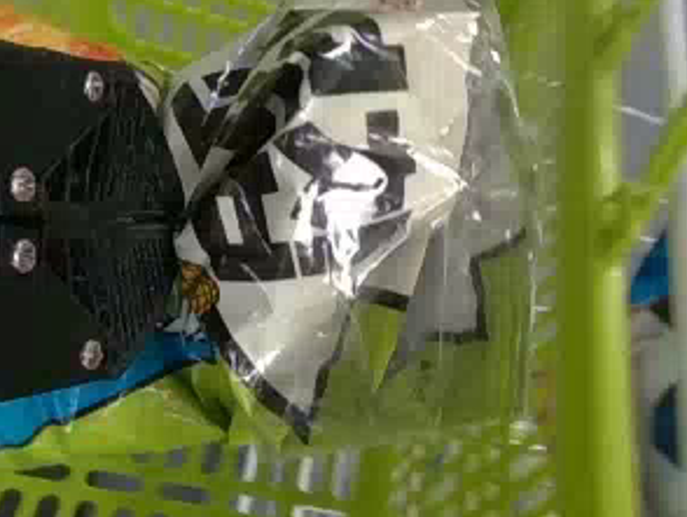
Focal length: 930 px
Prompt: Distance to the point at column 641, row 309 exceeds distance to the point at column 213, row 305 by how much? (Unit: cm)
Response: 32.1 cm

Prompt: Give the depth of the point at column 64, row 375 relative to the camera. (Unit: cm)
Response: 15.2 cm

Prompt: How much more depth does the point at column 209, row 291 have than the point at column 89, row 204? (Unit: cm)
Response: 3.2 cm

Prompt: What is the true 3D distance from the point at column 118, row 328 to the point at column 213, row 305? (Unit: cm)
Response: 2.5 cm

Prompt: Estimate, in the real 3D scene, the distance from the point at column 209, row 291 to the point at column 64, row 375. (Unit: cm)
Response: 4.1 cm

